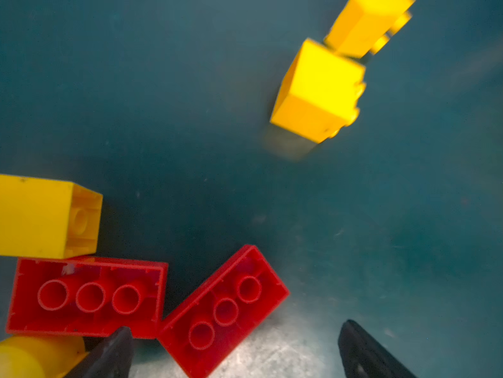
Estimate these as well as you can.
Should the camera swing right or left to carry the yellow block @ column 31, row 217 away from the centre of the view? right
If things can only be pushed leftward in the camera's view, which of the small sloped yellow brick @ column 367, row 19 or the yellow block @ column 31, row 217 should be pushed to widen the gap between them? the yellow block
